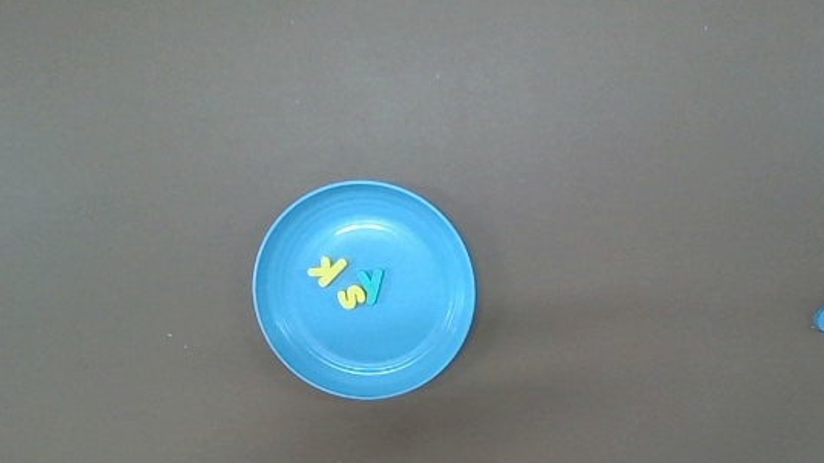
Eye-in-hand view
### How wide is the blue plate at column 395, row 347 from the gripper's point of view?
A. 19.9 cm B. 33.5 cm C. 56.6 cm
A

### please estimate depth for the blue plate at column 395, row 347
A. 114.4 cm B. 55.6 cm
B

